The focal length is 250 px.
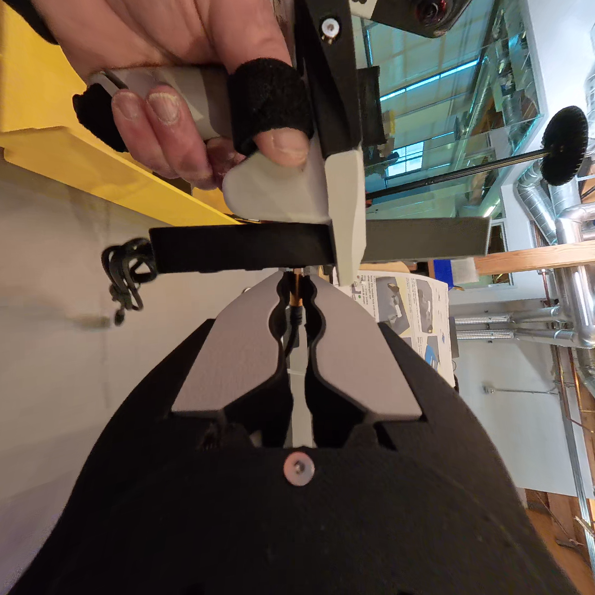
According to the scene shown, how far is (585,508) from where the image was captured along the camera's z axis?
3221mm

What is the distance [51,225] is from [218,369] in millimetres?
281

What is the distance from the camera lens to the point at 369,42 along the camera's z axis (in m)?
4.550

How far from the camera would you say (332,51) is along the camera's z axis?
0.277 ft

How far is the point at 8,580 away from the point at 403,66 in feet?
23.575

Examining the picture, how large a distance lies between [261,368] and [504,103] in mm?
6004

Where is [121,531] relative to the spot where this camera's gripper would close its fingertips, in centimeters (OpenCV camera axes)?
(-3.0, 4.9, -10.2)

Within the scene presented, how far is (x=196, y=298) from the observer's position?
0.397 m

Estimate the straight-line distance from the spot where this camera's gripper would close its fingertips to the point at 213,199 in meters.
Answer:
0.372

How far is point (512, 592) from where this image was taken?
36mm

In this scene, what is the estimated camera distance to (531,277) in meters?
3.339

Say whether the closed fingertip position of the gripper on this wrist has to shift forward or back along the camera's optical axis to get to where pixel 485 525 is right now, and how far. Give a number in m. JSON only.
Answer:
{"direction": "back", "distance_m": 0.101}

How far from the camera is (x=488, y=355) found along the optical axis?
3942 millimetres

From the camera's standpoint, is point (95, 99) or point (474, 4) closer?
point (95, 99)

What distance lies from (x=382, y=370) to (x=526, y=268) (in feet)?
10.133

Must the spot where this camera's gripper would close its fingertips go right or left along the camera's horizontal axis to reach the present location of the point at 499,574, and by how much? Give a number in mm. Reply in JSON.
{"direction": "right", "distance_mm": 30}

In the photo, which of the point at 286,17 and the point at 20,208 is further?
the point at 20,208

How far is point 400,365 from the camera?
0.250 feet

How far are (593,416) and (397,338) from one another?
5.155 metres

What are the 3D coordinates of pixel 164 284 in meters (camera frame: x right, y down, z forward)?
(-0.184, -0.017, 0.344)

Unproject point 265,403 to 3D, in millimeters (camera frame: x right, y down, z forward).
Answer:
(-9, 29, 68)

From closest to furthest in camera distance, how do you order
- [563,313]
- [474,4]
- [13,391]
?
[13,391] < [563,313] < [474,4]

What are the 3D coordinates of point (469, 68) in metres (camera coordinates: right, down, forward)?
(3.376, -4.493, 4.887)

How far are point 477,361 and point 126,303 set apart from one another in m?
4.924

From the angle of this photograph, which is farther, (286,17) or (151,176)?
(151,176)

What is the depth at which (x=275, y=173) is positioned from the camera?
0.105 meters

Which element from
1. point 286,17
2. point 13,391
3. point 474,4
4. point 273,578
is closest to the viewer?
point 273,578
